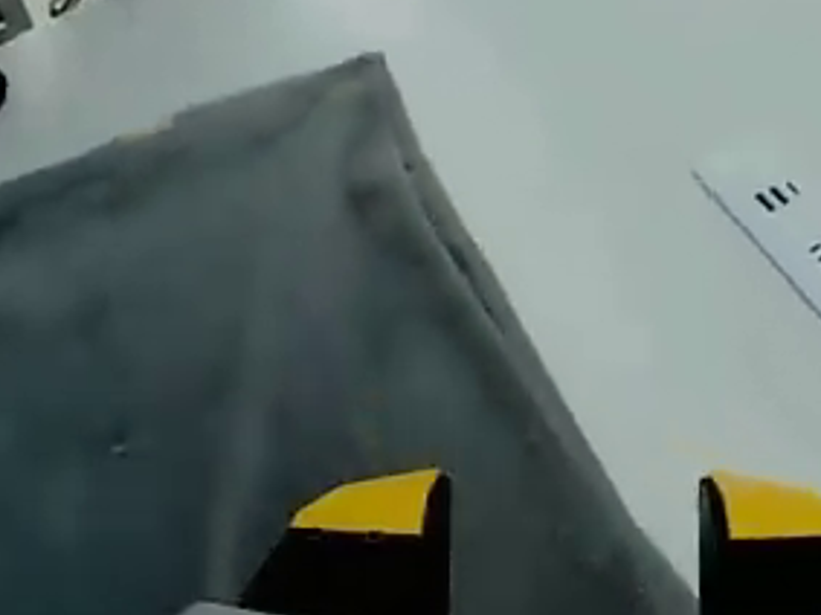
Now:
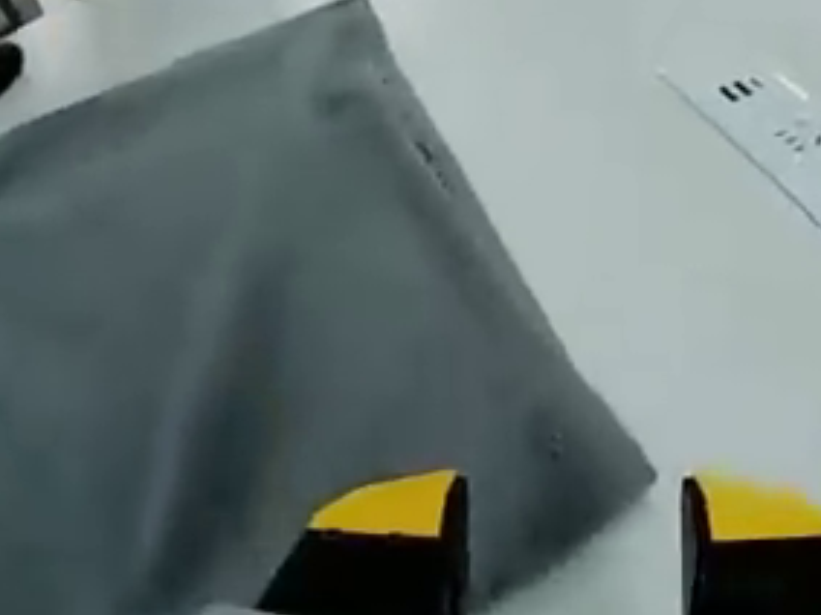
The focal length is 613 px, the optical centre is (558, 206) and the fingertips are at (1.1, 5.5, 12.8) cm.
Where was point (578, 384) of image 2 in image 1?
[616, 515]
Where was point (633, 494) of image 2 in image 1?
out of view
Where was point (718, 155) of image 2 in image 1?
[752, 270]
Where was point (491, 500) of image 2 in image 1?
out of view
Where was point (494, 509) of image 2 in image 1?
out of view
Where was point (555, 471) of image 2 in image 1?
[589, 595]
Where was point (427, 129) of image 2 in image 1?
[456, 225]
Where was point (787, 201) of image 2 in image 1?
[818, 324]
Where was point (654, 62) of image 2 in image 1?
[669, 142]
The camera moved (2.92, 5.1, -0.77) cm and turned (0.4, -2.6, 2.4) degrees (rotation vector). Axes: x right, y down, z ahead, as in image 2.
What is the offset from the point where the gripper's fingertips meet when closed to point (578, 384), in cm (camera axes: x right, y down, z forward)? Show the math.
Match in image 1: (616, 515)
Lens distortion: too large to triangulate
Estimated depth ≈ 20.3 cm
Right of the camera ≈ 0.7 cm
Down from the camera ≈ 6.1 cm
Offset = (right, down, depth) - fingertips = (0.7, 6.1, 20.3) - (1.1, 5.5, 12.8) = (-0.4, 0.6, 7.5) cm
If I closed now, would that point be between the fingertips? no
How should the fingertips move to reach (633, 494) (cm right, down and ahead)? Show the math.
Match in image 1: out of view, so can't triangulate
Estimated depth ≈ 17.6 cm
Right of the camera ≈ 2.4 cm
Down from the camera ≈ 9.0 cm
Offset = (right, down, depth) - fingertips = (2.4, 9.0, 17.6) - (1.1, 5.5, 12.8) = (1.3, 3.5, 4.8) cm
If I closed now, would that point be between the fingertips? no
